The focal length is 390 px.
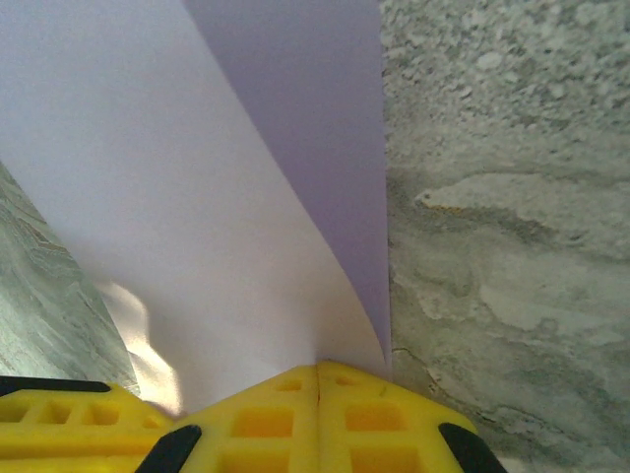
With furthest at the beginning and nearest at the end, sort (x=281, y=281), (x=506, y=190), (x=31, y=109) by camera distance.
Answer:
(x=31, y=109) → (x=281, y=281) → (x=506, y=190)

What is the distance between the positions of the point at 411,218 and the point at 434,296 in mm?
16

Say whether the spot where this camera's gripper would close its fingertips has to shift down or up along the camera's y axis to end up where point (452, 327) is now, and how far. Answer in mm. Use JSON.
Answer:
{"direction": "up", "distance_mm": 18}

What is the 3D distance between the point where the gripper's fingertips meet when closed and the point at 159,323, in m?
0.059

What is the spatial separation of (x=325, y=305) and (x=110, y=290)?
0.087 meters

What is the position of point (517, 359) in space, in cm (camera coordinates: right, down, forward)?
(3.6, 2.2, 6.8)

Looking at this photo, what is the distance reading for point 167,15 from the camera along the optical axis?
0.274ft

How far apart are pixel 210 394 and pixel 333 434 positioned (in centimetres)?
7.2

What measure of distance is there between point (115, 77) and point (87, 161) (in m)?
0.033

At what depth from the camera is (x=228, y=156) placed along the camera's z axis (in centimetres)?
8.7

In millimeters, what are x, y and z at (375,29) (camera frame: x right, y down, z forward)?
(10, -35, 65)

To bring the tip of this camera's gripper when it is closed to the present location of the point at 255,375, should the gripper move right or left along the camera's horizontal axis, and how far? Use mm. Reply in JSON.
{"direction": "left", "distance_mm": 18}

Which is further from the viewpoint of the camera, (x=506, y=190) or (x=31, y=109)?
(x=31, y=109)

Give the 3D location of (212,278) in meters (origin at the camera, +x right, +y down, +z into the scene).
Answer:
(-0.028, 0.011, 0.102)

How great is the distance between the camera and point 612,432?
2.50 inches

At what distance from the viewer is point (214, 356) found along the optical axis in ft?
0.370

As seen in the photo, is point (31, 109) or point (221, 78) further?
point (31, 109)

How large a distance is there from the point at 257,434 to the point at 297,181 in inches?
1.98

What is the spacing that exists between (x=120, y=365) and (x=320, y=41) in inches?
5.44

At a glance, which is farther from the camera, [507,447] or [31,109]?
[31,109]

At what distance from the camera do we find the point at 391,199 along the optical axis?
0.072 meters

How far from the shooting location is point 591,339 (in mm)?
61

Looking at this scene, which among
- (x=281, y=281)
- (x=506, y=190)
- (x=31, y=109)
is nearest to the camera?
(x=506, y=190)

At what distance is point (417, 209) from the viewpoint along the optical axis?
0.231 ft

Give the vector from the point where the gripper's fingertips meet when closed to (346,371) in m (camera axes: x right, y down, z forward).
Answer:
(0.005, -0.006, -0.009)

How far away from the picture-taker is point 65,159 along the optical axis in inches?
4.89

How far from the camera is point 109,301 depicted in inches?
5.35
